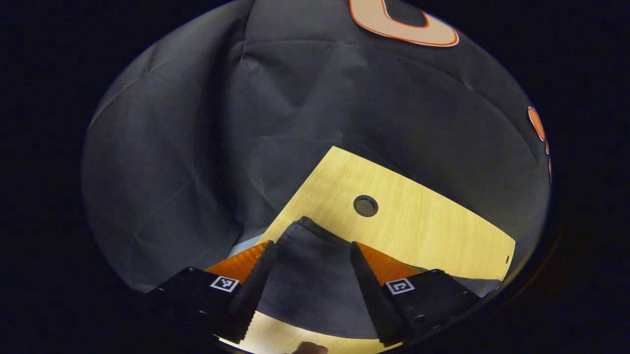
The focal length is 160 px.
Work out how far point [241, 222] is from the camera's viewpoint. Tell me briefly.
Approximately 31.7 in.

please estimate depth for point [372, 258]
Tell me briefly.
Estimated at 4.4 in.

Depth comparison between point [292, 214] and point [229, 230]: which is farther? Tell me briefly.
Point [229, 230].

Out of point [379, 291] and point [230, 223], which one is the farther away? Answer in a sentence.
It would be point [230, 223].

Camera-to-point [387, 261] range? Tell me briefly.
4.0 in or so.

